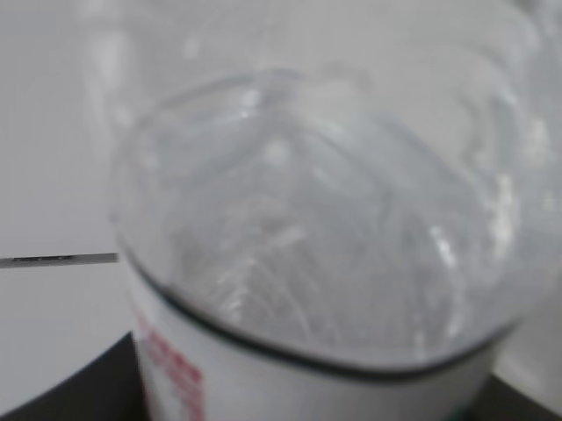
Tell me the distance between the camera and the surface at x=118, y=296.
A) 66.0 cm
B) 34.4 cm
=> B
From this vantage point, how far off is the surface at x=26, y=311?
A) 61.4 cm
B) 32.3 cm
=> B
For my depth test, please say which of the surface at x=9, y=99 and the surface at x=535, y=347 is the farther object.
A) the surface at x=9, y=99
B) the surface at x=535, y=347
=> A
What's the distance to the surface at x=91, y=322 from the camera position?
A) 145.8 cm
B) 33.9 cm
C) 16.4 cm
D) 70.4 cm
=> B
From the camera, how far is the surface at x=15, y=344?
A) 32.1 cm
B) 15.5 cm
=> A
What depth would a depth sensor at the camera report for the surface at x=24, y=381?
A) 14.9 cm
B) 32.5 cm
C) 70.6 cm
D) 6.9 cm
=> B
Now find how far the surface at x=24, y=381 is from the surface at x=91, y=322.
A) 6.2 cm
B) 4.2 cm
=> A
